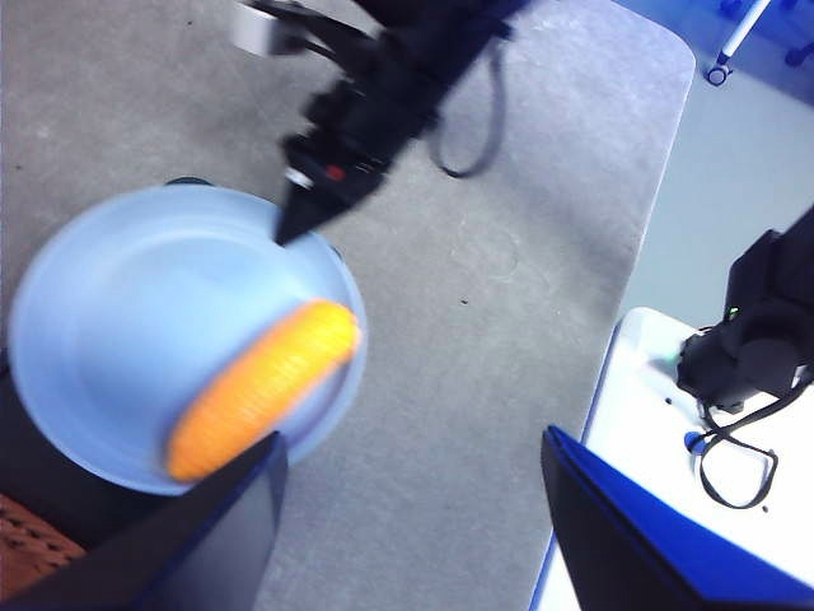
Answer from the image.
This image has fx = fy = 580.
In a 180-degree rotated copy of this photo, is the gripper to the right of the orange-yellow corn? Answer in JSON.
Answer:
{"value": "no"}
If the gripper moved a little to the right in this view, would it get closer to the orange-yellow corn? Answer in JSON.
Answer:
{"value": "no"}
